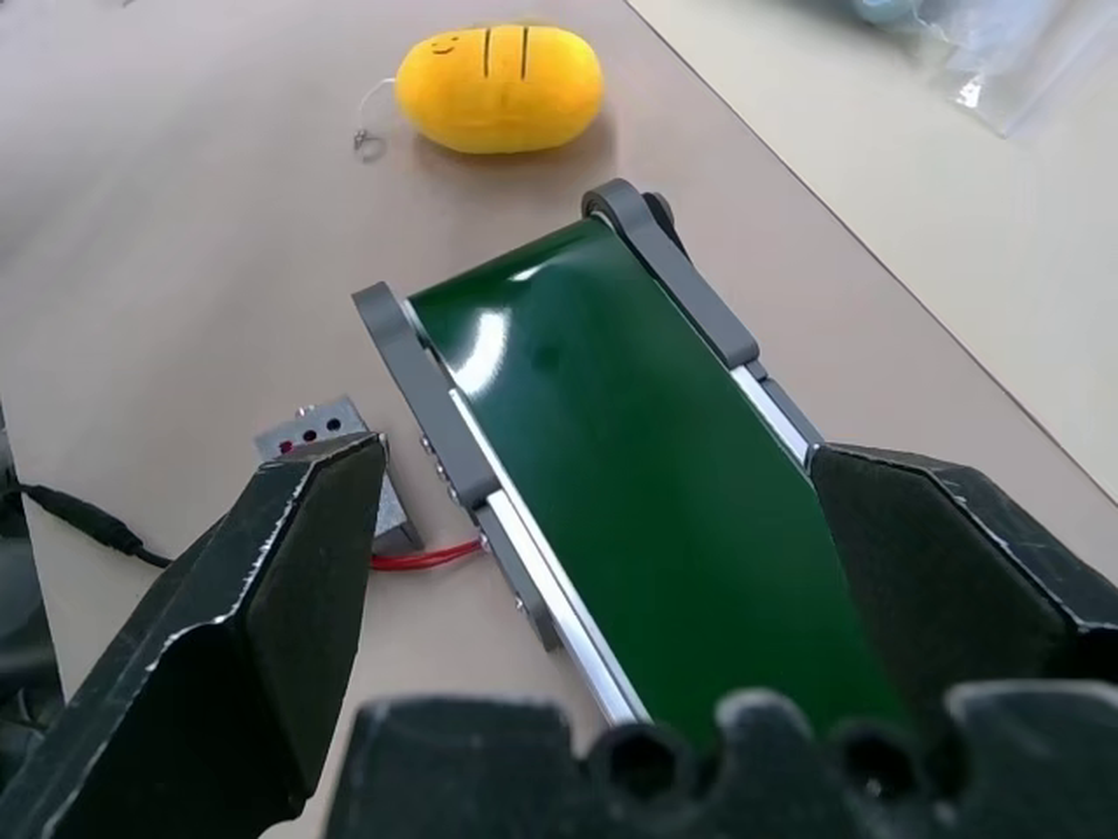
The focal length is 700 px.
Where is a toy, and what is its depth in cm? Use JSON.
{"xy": [495, 88], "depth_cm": 32.7}
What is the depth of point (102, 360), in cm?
31.6
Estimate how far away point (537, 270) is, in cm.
25.2
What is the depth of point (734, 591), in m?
0.198
